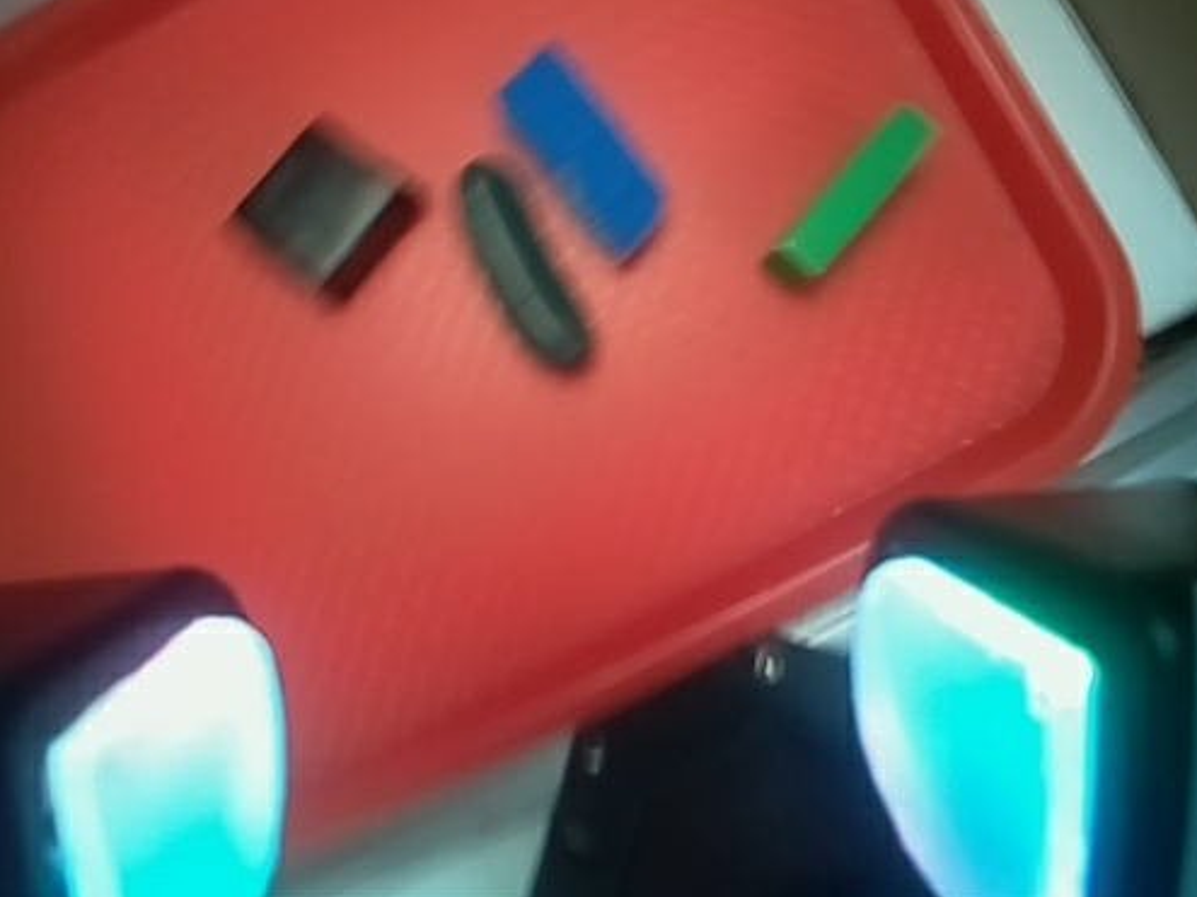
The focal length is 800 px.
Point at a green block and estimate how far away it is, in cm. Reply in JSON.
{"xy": [886, 160], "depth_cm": 24.5}
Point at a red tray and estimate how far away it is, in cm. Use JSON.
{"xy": [477, 542], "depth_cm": 25.9}
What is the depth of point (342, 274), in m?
0.261
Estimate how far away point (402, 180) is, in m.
0.260
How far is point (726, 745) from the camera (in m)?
0.229
